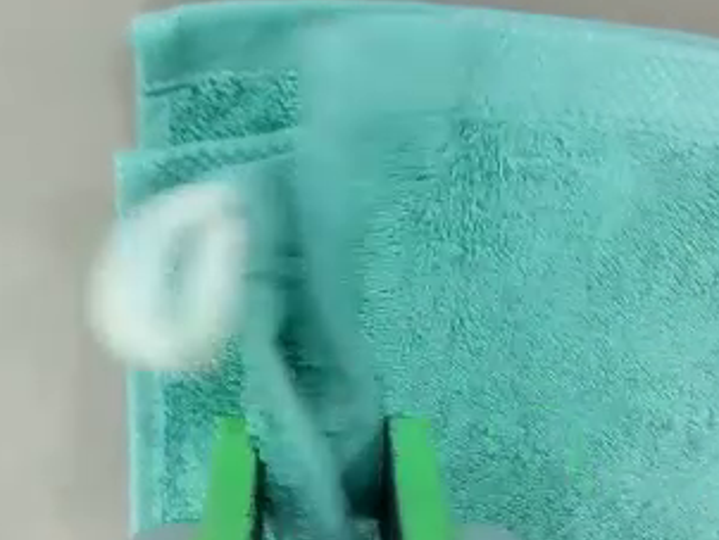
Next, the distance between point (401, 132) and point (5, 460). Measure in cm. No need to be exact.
distance from point (401, 132) to point (5, 460) is roughly 14cm
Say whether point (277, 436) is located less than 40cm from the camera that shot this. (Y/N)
Y
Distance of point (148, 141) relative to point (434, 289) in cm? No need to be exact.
From point (434, 289) to point (148, 141) it is 7cm.
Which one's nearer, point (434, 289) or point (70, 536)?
Of point (434, 289) and point (70, 536), the camera is closer to point (434, 289).
